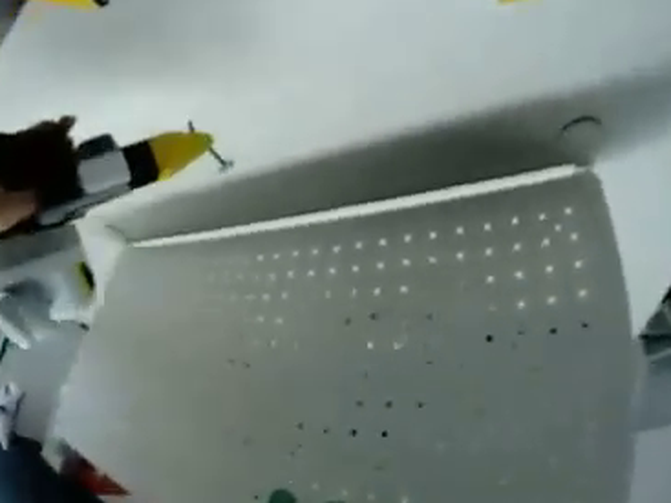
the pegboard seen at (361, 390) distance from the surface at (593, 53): 321 millimetres
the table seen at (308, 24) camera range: 239 millimetres
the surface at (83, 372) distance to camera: 507 millimetres
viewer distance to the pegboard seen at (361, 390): 314 millimetres
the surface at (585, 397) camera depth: 223 millimetres
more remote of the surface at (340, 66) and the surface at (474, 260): the surface at (474, 260)
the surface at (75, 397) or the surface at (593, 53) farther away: the surface at (75, 397)
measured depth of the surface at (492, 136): 304 millimetres
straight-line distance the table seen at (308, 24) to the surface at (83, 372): 590 millimetres
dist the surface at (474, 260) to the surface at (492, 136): 107 millimetres
